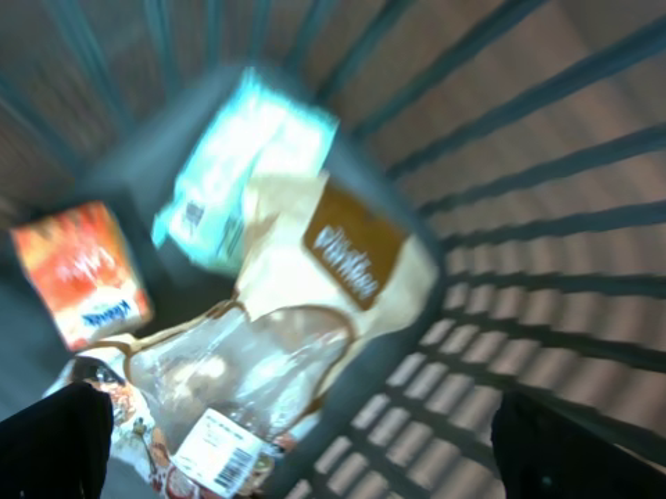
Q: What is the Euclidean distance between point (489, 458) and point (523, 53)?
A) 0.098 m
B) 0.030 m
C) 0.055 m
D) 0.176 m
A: D)
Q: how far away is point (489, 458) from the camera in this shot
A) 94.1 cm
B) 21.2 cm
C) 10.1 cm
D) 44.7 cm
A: B)
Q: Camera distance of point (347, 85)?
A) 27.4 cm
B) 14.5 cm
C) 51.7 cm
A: A)
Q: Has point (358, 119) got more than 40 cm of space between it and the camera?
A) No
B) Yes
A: A)
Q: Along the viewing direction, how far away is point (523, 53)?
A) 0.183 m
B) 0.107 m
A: A)
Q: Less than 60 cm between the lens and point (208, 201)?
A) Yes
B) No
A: A)
